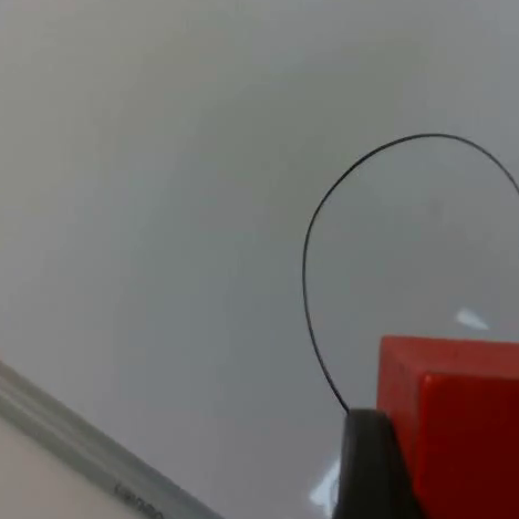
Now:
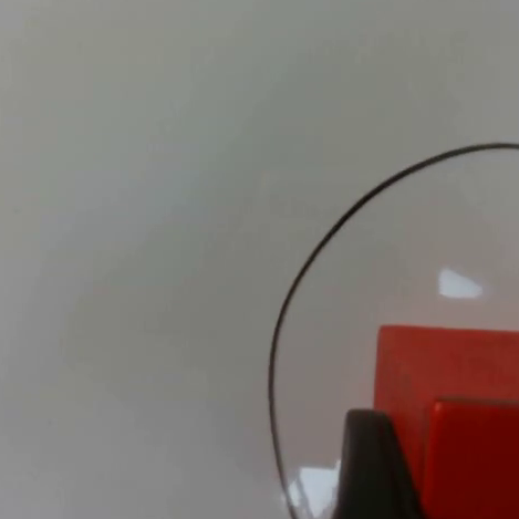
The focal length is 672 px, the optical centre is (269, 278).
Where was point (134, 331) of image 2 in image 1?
[228, 224]
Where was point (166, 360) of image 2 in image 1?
[245, 242]
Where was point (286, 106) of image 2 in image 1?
[323, 104]
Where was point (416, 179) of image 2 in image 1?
[393, 148]
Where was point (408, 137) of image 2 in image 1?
[390, 125]
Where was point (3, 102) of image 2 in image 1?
[168, 93]
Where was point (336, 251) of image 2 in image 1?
[346, 186]
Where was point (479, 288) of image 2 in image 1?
[425, 212]
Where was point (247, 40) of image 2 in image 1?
[304, 67]
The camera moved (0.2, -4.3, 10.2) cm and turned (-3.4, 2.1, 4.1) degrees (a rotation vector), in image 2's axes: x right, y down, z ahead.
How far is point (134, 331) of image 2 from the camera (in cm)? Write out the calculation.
In image 1: (228, 224)
Lens distortion: small
Without the rotation = (228, 224) rotated by (3.4, -2.1, -4.1) degrees = (198, 187)
Disparity in y = 187 − 331 = -144 px
Pixels from centre = 187 − 278 = -91 px
Depth = (focal length × move down − pixels from centre × move ahead) / disparity = (672 × (-4.3) − (-91) × 10.2) / (-144) = (-2889.6 − (-928.2)) / (-144) = -1961.4 / (-144) = 13.6 cm
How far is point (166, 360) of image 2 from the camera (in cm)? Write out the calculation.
In image 1: (245, 242)
Lens distortion: small
Without the rotation = (245, 242) rotated by (3.4, -2.1, -4.1) degrees = (216, 204)
Disparity in y = 204 − 360 = -156 px
Pixels from centre = 204 − 278 = -74 px
Depth = (focal length × move down − pixels from centre × move ahead) / disparity = (672 × (-4.3) − (-74) × 10.2) / (-156) = (-2889.6 − (-754.8)) / (-156) = -2134.8 / (-156) = 13.7 cm
